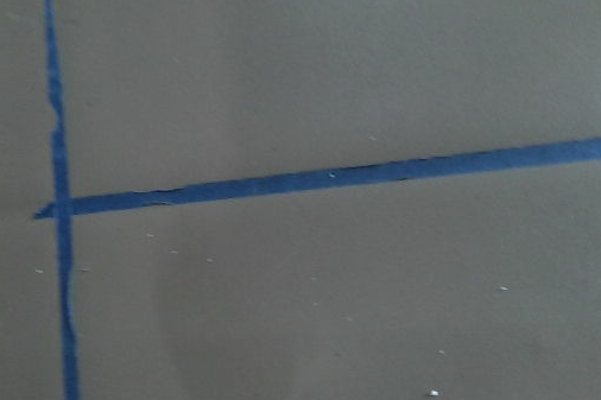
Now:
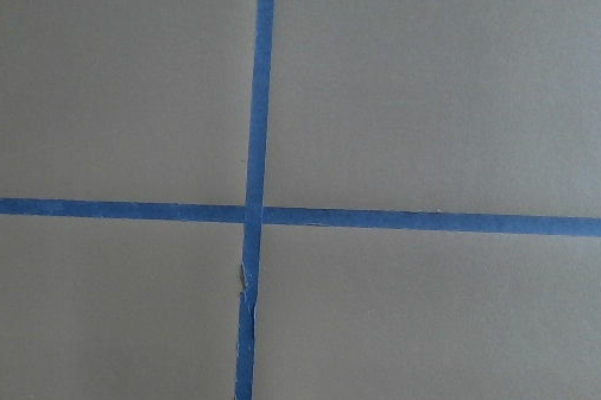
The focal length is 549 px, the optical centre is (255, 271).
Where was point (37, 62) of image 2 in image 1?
out of view
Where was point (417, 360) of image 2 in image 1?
out of view
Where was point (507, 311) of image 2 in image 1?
out of view
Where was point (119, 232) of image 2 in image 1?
out of view
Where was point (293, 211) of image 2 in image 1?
out of view
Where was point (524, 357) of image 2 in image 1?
out of view
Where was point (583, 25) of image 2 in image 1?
out of view
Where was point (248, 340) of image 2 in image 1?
out of view
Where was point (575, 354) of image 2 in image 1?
out of view
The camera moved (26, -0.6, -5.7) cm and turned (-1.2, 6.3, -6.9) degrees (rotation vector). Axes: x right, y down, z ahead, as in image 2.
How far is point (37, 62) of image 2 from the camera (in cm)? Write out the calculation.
Same point in image 1: out of view, so can't triangulate
Depth by eye ≈ 33.4 cm
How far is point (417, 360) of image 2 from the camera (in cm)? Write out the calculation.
Same point in image 1: out of view, so can't triangulate
Depth by eye ≈ 30.8 cm
